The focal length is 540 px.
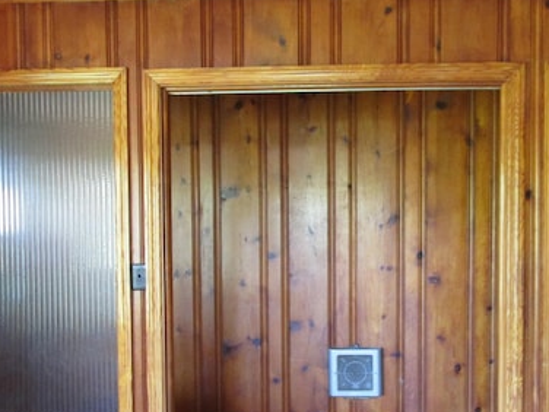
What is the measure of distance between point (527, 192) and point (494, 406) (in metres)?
1.61

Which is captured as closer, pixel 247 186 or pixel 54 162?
pixel 54 162

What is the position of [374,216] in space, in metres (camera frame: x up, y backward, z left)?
(-0.07, -3.20, -0.60)

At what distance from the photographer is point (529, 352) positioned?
80.4 inches

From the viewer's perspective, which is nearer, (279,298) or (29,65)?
(29,65)

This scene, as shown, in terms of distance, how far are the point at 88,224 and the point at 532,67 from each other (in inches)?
76.7

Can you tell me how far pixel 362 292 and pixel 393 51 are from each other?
1.53 meters

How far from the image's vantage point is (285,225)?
130 inches

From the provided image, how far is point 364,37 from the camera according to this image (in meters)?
2.21

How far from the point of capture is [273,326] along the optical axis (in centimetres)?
329

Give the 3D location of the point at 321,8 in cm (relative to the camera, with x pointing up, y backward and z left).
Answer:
(79, -225, -20)

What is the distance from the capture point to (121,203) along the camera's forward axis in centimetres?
236

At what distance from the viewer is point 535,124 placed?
2072 millimetres

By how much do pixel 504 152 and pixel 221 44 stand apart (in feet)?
4.04

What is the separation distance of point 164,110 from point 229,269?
1273 mm

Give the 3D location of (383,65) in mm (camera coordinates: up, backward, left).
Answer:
(562, -2180, -441)

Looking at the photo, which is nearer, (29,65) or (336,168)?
(29,65)

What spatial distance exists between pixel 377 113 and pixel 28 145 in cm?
182

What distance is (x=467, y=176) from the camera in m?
3.13

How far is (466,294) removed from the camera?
10.2ft

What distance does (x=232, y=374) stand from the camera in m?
3.32
